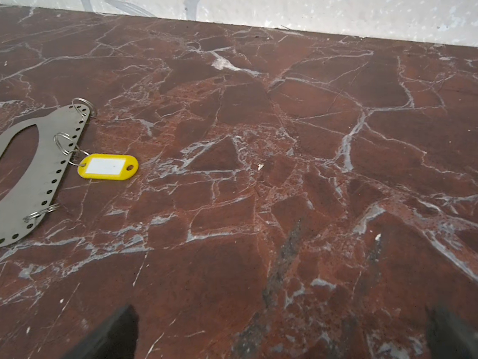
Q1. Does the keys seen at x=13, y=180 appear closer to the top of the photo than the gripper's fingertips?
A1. Yes.

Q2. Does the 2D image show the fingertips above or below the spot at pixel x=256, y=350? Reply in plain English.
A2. In the 2D image, the fingertips are above the spot at pixel x=256, y=350.

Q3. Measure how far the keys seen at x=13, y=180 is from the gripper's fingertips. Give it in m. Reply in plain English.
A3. 0.26 m from the fingertips.

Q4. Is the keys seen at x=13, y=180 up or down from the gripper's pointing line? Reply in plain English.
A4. Move down.

